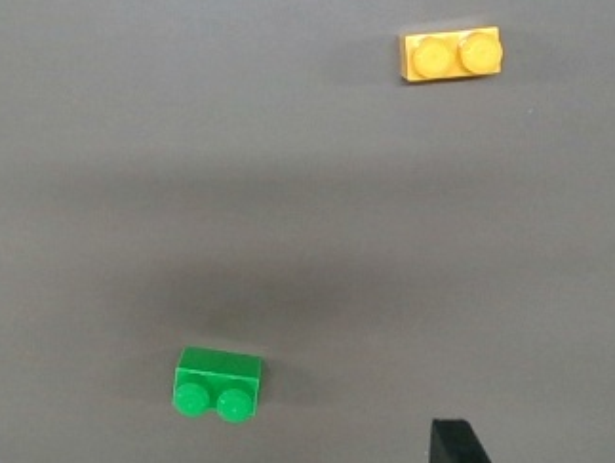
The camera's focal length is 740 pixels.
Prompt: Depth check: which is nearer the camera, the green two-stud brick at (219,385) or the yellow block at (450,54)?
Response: the yellow block

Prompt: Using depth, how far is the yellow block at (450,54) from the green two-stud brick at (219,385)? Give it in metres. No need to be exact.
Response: 0.29 metres

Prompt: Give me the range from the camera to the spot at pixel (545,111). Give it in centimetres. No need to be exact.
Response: 54 centimetres

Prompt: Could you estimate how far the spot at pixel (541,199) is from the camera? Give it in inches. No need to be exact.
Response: 22 inches

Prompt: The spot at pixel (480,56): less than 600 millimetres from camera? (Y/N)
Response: Y

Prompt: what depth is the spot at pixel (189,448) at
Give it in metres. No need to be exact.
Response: 0.62 metres

